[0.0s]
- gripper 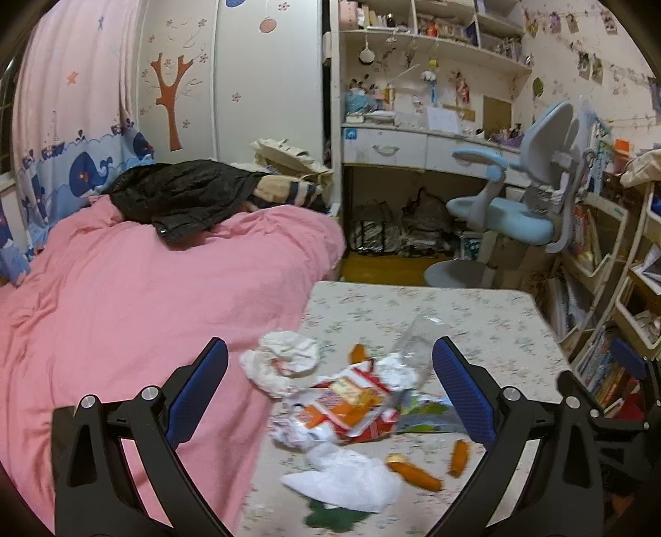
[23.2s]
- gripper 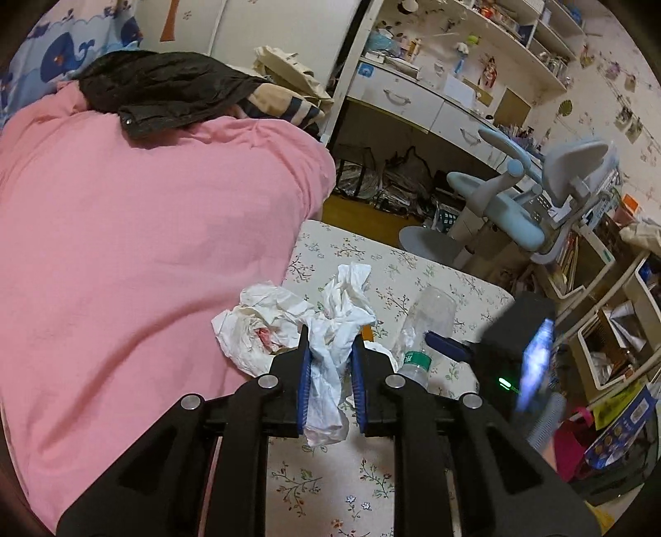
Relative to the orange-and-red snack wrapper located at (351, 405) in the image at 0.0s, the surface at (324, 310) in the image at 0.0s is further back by 0.215 m.
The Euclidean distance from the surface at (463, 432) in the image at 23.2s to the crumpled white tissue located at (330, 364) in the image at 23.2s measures 0.067 m.
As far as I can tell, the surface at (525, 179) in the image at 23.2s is 1.029 m from the camera.
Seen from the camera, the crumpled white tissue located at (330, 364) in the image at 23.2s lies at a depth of 0.110 m.
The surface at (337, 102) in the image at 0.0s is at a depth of 0.971 m.
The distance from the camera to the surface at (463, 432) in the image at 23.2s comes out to 0.055 m.
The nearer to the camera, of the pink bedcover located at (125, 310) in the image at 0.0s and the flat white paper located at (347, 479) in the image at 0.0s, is the flat white paper.
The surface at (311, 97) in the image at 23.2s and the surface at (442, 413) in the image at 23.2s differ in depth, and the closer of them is the surface at (442, 413) in the image at 23.2s.
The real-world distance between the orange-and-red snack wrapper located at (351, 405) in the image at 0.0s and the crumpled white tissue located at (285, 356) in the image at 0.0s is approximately 0.119 m.
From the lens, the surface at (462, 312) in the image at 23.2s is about 0.403 m away.
